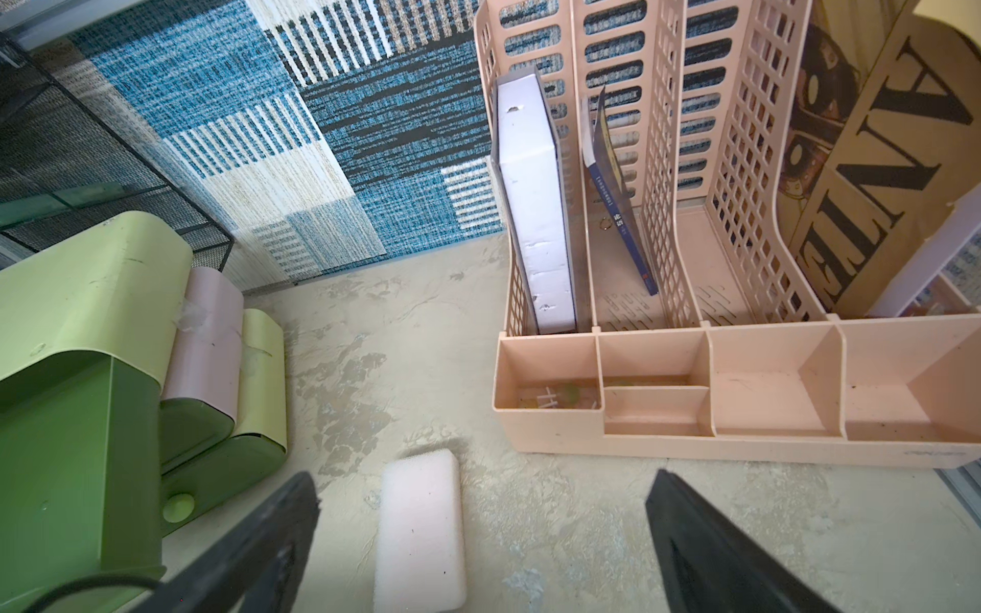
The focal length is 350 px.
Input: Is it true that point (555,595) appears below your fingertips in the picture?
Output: Yes.
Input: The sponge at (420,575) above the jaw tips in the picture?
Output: No.
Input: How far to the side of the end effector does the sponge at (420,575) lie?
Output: About 0.052 metres to the left, I think.
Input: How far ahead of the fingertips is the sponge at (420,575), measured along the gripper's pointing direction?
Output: Roughly 0.091 metres.
